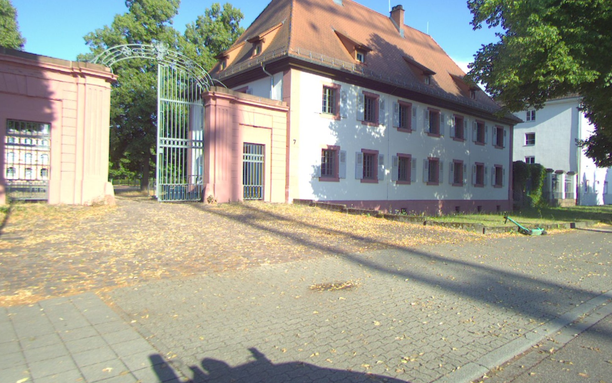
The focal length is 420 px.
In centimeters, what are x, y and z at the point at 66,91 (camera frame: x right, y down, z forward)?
(-764, -307, 1328)

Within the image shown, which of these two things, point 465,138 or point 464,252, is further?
point 465,138

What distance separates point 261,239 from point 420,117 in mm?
18894

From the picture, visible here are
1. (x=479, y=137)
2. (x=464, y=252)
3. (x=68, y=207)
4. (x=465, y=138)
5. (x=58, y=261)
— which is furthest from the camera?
(x=479, y=137)

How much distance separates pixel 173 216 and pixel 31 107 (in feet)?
18.5

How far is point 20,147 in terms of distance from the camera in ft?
41.4

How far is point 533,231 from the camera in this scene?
44.2ft

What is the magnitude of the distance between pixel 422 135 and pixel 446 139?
2.67m

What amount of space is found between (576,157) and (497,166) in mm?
20609

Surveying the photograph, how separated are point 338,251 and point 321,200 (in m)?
11.9

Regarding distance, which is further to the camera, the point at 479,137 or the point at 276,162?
the point at 479,137

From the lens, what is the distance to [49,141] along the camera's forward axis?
1316 centimetres

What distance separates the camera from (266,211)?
48.4 ft

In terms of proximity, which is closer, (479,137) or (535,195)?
(479,137)

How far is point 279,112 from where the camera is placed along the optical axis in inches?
738

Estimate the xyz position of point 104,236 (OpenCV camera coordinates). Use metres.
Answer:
(-4.18, 0.91, 8.68)

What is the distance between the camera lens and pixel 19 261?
20.9 ft

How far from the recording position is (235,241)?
8.75 metres

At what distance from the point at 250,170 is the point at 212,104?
17.6ft

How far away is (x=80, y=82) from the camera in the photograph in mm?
13402

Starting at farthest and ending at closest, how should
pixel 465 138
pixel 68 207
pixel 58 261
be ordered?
pixel 465 138 → pixel 68 207 → pixel 58 261

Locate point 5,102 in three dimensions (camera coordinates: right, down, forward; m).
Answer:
(-8.88, -2.55, 12.28)

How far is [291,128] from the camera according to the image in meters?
18.8
